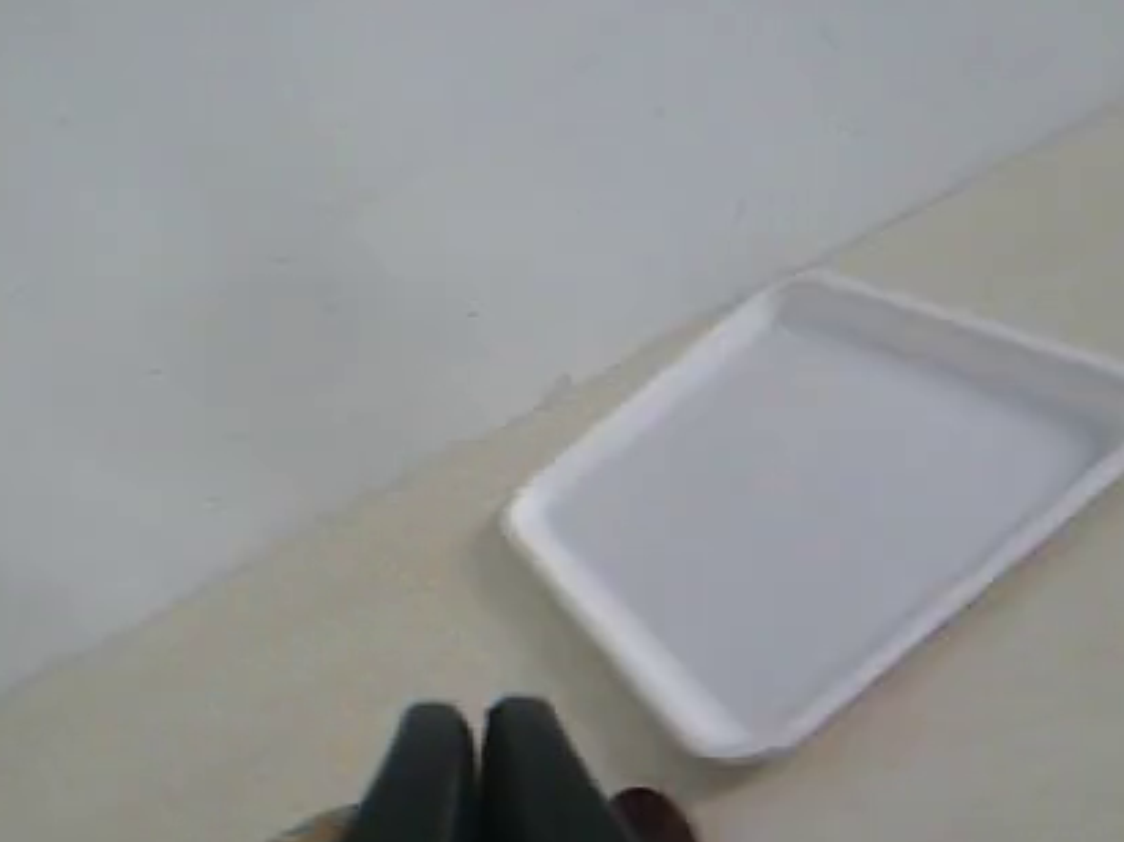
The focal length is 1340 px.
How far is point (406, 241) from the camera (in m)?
0.680
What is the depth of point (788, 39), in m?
0.610
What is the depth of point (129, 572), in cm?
80.9
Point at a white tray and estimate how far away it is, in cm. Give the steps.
Position in the image: (851, 455)
Edges: (611, 657), (1006, 328)
Size in pixels = sqrt((1006 - 611)**2 + (657 - 328)**2) = 514 px
Physical size ~ 19.5 cm
Depth = focal length * physical size / size in pixels = 1340 * 19.5 / 514 = 50.8 cm
